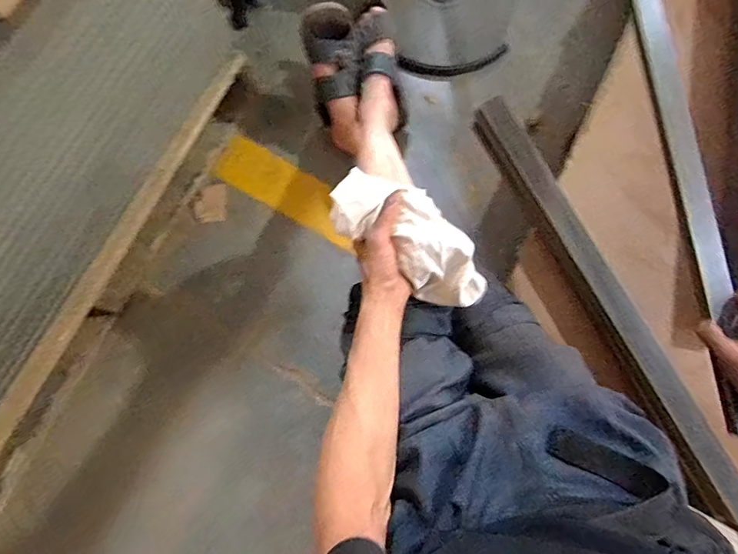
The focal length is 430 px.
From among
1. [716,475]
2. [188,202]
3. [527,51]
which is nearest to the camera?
[716,475]

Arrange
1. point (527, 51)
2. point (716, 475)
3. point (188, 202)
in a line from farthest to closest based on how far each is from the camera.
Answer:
1. point (527, 51)
2. point (188, 202)
3. point (716, 475)

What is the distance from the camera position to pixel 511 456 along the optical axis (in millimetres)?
449

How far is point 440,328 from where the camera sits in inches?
22.11

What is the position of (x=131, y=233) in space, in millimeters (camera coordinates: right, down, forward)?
(-444, -81, 828)

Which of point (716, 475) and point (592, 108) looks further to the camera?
point (592, 108)

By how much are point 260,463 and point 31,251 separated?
0.528 metres

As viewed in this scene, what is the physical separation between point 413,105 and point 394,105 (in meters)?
0.155

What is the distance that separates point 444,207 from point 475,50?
0.390m

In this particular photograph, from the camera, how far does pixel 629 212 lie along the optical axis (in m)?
0.787

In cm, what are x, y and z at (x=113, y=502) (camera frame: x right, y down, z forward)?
(-49.4, 43.9, 85.6)

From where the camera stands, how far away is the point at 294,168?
37.66 inches

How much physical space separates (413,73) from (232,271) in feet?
1.966

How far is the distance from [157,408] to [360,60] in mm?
770

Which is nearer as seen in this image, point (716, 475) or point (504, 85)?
point (716, 475)

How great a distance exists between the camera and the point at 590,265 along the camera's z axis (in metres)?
0.704

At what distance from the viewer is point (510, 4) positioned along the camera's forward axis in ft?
3.405

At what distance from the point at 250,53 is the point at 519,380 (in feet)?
3.089

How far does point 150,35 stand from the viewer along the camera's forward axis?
68.2 cm

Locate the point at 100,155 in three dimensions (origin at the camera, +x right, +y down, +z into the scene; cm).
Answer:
(-44.2, -20.1, 72.9)

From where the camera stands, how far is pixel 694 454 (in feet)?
2.068

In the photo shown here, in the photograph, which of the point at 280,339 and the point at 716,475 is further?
the point at 280,339

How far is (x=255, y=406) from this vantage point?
85.2 cm
